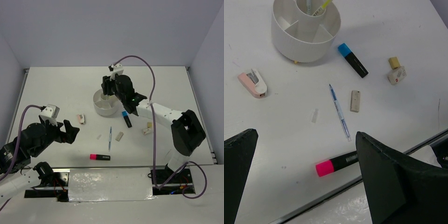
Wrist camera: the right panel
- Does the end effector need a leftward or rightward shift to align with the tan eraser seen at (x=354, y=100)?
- right
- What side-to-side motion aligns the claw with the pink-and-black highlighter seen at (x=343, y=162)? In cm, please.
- right: 7.1 cm
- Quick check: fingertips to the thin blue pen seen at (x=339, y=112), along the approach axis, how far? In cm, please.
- 19.8 cm
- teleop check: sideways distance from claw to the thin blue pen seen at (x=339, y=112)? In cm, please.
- right: 6.8 cm
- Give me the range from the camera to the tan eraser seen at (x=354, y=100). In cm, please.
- 44.8 cm
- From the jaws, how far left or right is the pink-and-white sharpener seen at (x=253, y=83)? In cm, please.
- left: 11.9 cm
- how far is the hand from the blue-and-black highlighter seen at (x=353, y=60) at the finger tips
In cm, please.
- 38.0 cm
